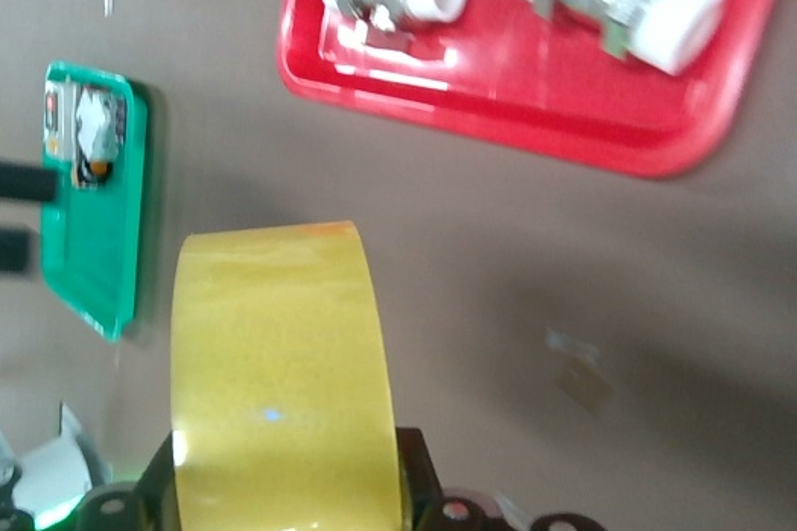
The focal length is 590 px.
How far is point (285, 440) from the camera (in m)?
0.131
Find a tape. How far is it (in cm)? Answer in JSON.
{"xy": [285, 452], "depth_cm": 13.0}
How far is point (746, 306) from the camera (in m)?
0.301
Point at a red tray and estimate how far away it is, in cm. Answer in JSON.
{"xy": [505, 76], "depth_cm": 37.7}
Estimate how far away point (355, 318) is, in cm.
14.1
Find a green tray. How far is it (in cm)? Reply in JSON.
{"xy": [92, 224], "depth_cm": 82.5}
